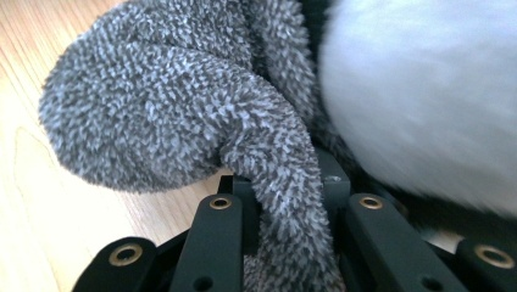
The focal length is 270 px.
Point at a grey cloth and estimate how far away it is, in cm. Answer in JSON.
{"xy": [179, 97], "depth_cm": 8.0}
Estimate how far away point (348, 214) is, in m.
0.072
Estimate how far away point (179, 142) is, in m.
0.084
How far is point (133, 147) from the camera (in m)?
0.085
